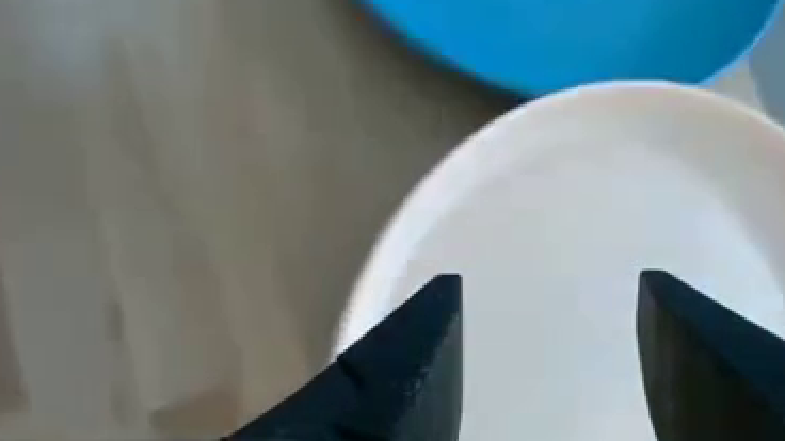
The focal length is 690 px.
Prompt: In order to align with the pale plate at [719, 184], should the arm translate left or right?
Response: right

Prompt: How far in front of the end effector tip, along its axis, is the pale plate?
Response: 126 mm

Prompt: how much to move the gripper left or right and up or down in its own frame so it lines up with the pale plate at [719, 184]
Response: right by 68 mm and down by 27 mm

